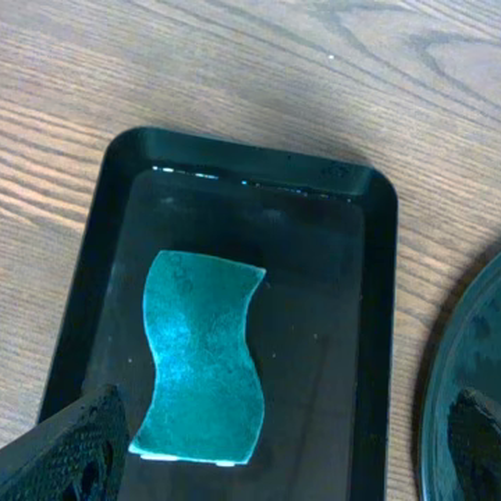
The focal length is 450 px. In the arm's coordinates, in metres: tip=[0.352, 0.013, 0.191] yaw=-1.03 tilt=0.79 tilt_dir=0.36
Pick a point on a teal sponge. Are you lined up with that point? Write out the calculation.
Teal sponge: pixel (203, 419)
Where the gripper would land if lowered vertically: (232, 404)
Gap right in the image ~ -0.015 m
Gap up in the image ~ -0.008 m
Image right, in the arm's axes = (cos(yaw), sin(yaw)) = (cos(-1.03), sin(-1.03)) = (0.515, -0.857)
Image up, in the arm's axes = (-sin(yaw), cos(yaw)) = (0.857, 0.515)
Move = gap right * image right + gap up * image up = -0.015 * (0.515, -0.857) + (-0.008) * (0.857, 0.515) = (-0.015, 0.009) m
Target = tip + move = (0.352, 0.013) + (-0.015, 0.009) = (0.337, 0.022) m
Length of the move = sqrt((-0.015)**2 + 0.009**2) = 0.017 m
Lined up (within 0.02 m)? 0.017 < 0.02, so yes
